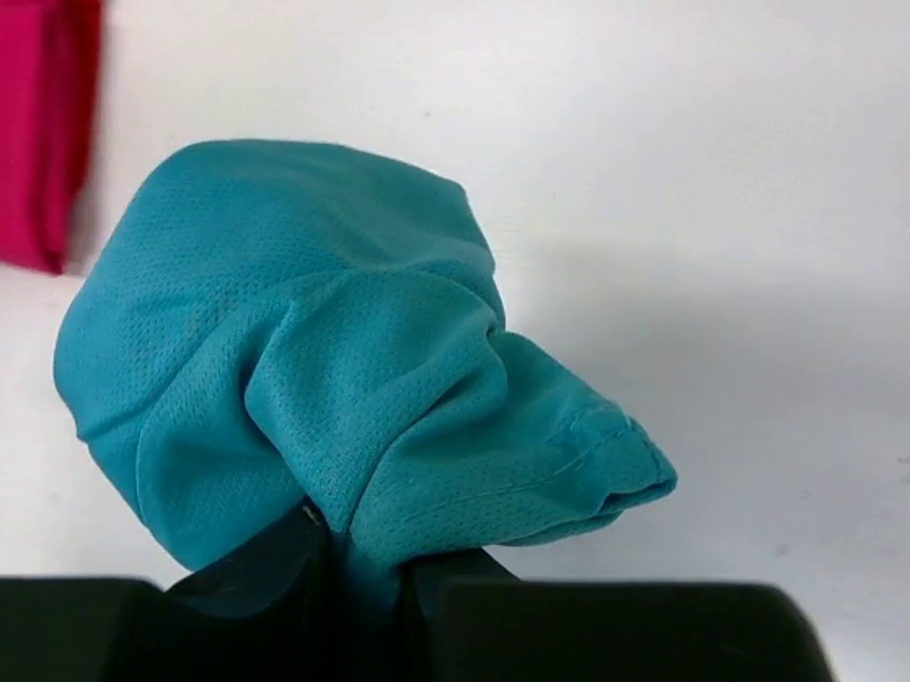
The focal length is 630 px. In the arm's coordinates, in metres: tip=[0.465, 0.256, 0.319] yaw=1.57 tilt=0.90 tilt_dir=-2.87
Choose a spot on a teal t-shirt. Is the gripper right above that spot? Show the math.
Teal t-shirt: at (323, 376)
Where the gripper would land: (527, 405)
Gap right in the picture ~ 0.006 m (as if seen from straight overhead; perspective puts the point's pixel left of the landing spot)
Gap up in the picture ~ 0.020 m
Picture right, in the arm's axes = (cos(yaw), sin(yaw)) = (cos(1.57), sin(1.57)) = (0.001, 1.000)
Picture up, in the arm's axes = (-sin(yaw), cos(yaw)) = (-1.000, 0.001)
Move = gap right * picture right + gap up * picture up = 0.006 * (0.001, 1.000) + 0.020 * (-1.000, 0.001) = (-0.020, 0.006) m
Target = tip + move = (0.465, 0.256) + (-0.020, 0.006) = (0.445, 0.262) m
Length of the move = sqrt((-0.020)**2 + 0.006**2) = 0.021 m
Lined up (within 0.02 m)? 0.021 >= 0.02, so no
